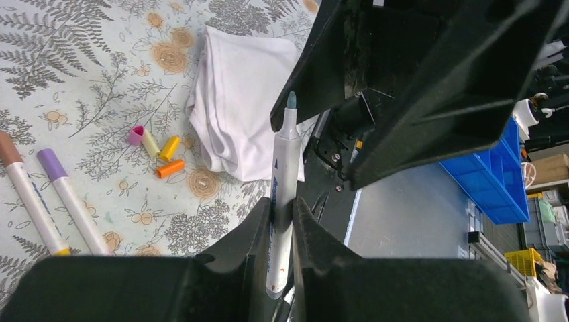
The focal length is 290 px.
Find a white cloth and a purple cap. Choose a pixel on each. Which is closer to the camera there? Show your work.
White cloth: pixel (245, 65), depth ~ 40.4 cm
Purple cap: pixel (48, 159), depth ~ 26.3 cm
Comparison: 26.3 < 40.4
Closer to the camera: purple cap
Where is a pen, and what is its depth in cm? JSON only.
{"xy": [26, 188], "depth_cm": 24.7}
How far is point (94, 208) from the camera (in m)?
0.280
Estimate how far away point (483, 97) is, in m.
0.127
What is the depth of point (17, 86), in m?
0.273
